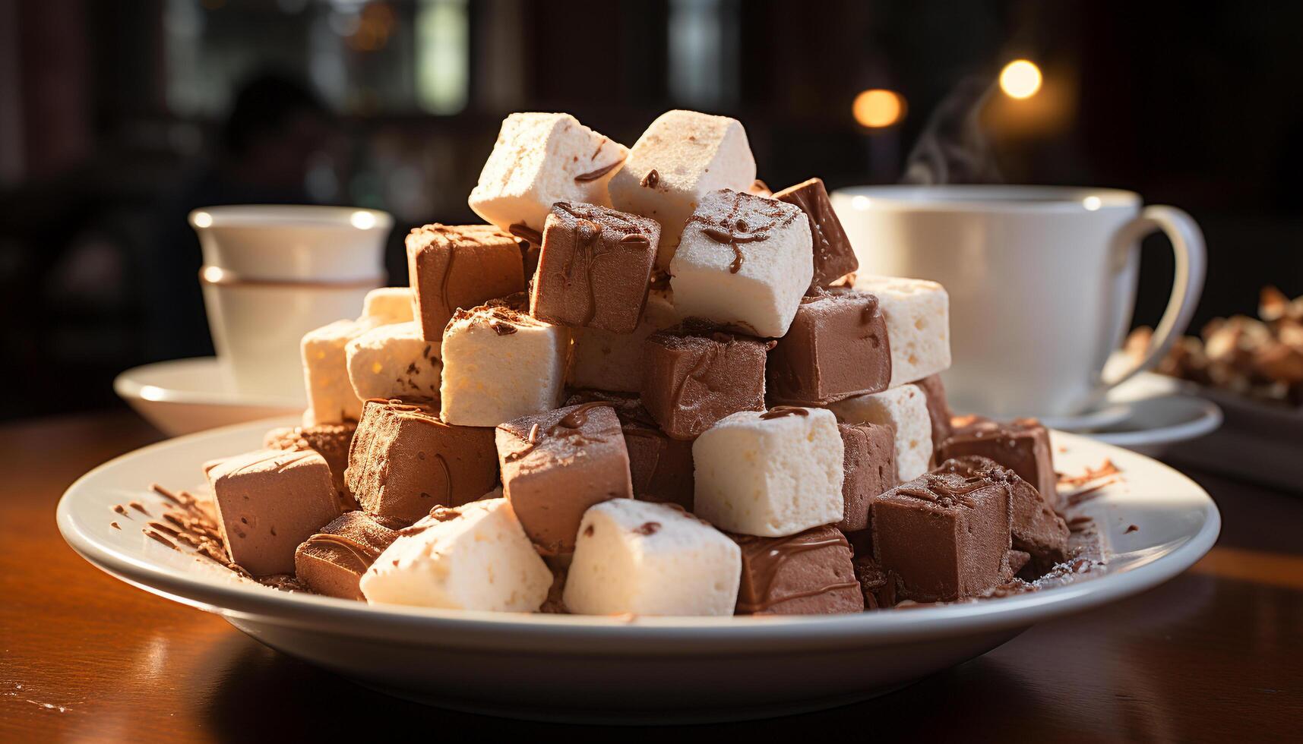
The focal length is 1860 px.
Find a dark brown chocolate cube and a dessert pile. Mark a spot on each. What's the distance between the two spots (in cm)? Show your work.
Dark brown chocolate cube: pixel (417, 460), depth: about 41.5 cm
Dessert pile: pixel (643, 411), depth: about 42.0 cm
Difference in the image plane: about 5.1 cm
Depth difference = 42.0 - 41.5 = 0.5 cm
Straight-line distance = sqrt(difference in the image plane^2 + depth difference^2) = sqrt(5.1^2 + 0.5^2) = 5.1 cm
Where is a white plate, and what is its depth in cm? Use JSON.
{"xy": [628, 647], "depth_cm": 32.4}
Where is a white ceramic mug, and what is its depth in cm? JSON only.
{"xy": [1028, 282], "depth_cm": 58.2}
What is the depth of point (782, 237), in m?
0.426
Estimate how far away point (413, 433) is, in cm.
41.6
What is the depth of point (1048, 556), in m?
0.420
